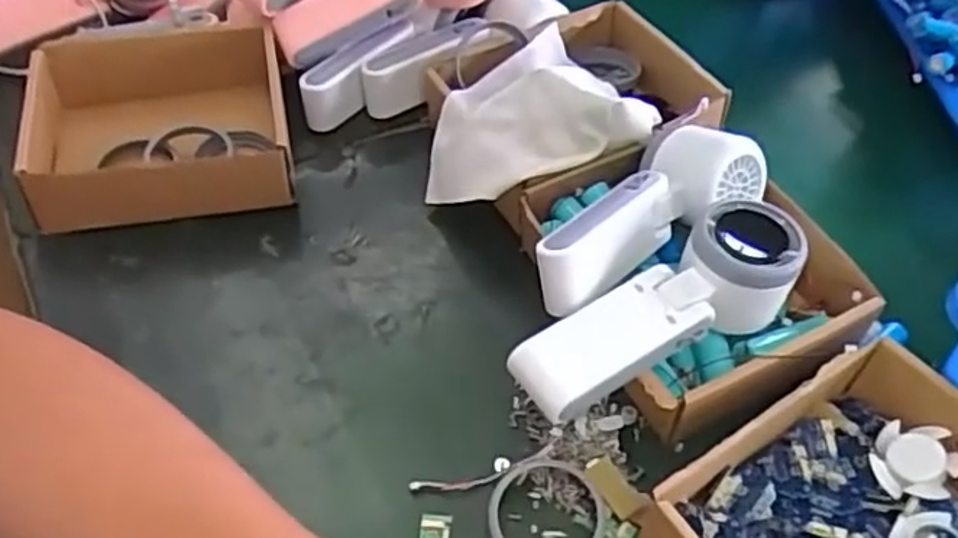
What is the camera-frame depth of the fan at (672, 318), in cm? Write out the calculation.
Edge pixels: (540, 410), (797, 223)
True span parallel to the image plane ≈ 16.5 cm
Span in pixels = √((797 - 540)² + (410 - 223)²) = 318 px
Focal length ≈ 840 px
Distance from the camera = focal length × true span / span in pixels = 840 × 16.5 / 318 = 43.6 cm
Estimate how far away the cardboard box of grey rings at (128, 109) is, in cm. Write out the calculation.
Edge pixels: (18, 129), (288, 129)
True span parallel to the image plane ≈ 18.4 cm
Span in pixels = 288 - 18 = 270 px
Distance from the camera = focal length × true span / span in pixels = 840 × 18.4 / 270 = 57.2 cm
